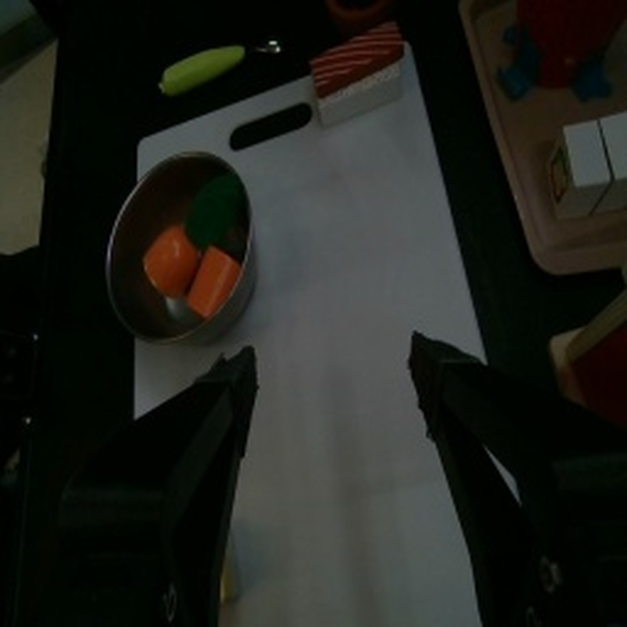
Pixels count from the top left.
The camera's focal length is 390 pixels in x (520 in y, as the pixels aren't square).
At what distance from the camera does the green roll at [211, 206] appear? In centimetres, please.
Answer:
About 29.2 centimetres.
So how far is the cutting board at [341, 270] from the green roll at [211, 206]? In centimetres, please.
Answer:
Approximately 10.6 centimetres.
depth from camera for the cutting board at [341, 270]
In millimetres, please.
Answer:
Roughly 302 millimetres from the viewpoint.
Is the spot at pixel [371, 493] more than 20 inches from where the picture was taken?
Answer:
No
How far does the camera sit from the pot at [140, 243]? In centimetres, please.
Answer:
Around 31.0 centimetres.
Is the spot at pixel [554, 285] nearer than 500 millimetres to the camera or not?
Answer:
Yes
